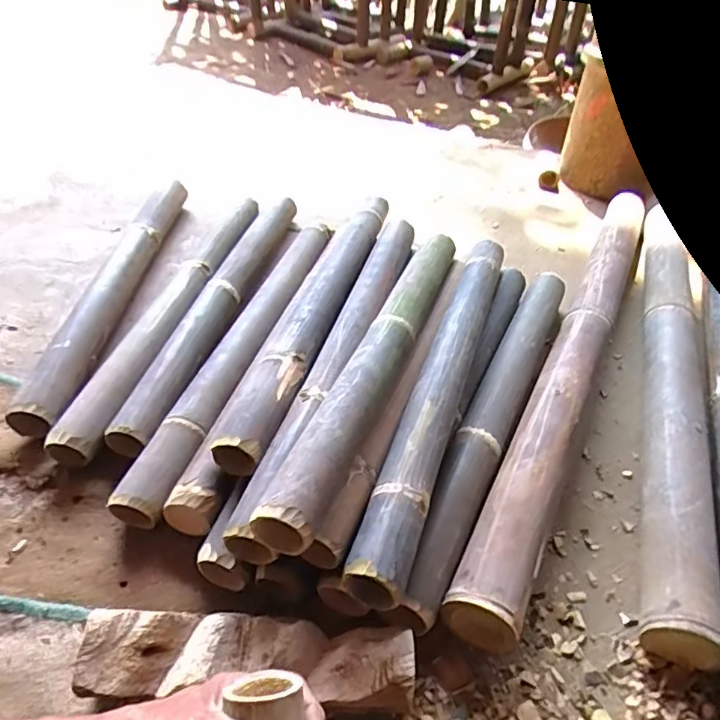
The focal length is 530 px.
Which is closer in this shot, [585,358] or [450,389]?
[450,389]

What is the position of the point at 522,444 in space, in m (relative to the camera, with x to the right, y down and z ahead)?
(0.201, 0.105, 0.662)

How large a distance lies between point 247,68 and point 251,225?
174.0 cm

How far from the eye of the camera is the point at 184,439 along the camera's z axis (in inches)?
25.46

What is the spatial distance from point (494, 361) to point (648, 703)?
0.443 m

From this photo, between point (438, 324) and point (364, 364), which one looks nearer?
point (364, 364)

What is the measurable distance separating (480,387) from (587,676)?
1.188 feet

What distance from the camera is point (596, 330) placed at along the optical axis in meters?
0.838

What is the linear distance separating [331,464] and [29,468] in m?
0.407

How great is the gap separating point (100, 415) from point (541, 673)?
0.586 m

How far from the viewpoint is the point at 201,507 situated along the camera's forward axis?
587mm

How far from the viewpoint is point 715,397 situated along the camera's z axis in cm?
77.3

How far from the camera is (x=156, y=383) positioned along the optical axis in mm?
718

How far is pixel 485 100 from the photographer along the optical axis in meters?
2.432

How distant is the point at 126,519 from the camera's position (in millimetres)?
602

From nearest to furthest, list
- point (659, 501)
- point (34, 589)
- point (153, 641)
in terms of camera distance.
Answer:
point (153, 641) < point (34, 589) < point (659, 501)

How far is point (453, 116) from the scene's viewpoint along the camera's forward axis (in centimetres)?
242.8

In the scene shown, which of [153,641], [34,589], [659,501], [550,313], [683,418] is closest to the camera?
[153,641]

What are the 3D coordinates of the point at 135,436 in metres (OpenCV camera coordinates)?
(-0.275, 0.094, 0.655)

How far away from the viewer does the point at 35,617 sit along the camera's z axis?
1.774ft

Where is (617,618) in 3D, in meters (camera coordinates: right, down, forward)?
(0.279, 0.281, 0.581)

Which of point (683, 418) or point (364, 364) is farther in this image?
point (683, 418)

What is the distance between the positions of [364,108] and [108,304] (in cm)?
178.8
